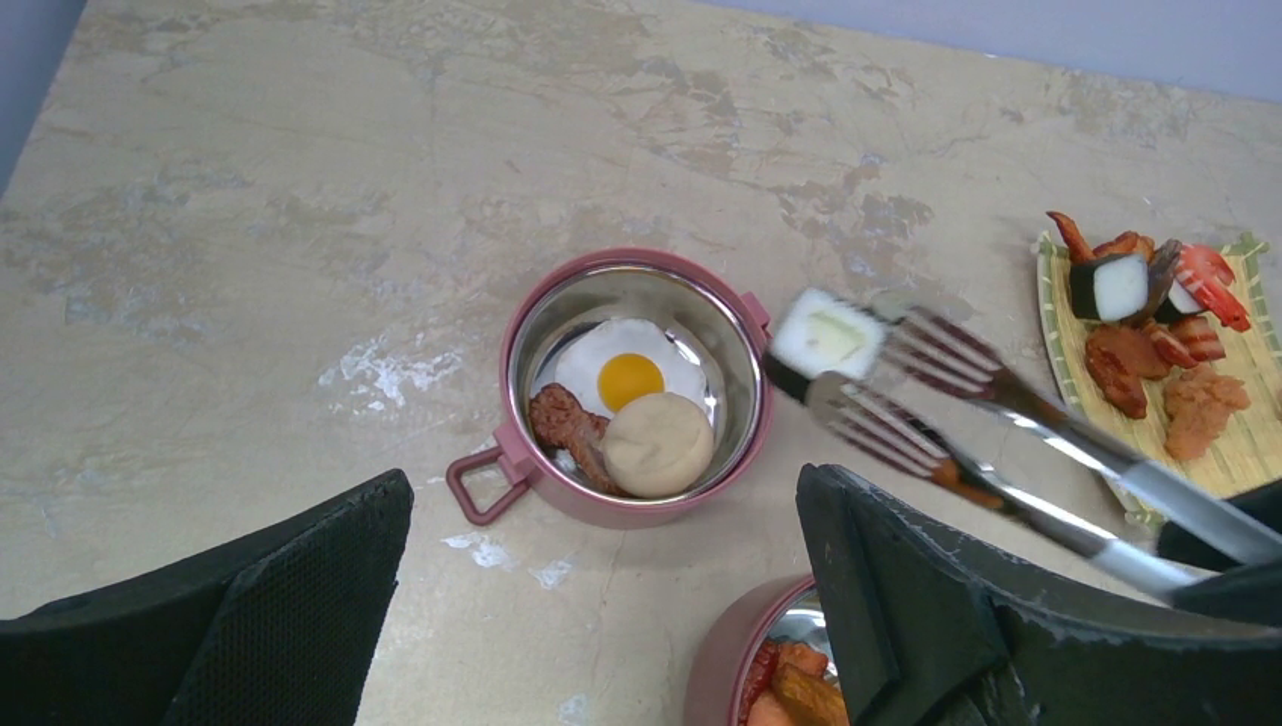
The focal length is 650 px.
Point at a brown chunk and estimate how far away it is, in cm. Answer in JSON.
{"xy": [564, 422], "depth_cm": 36.1}
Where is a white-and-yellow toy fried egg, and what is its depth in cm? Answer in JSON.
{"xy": [628, 380], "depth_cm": 38.5}
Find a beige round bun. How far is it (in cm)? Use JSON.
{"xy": [658, 442], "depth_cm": 32.7}
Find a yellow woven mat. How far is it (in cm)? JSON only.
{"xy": [1228, 468], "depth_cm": 45.9}
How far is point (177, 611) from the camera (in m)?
0.072
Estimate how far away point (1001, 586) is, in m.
0.079
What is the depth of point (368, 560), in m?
0.120
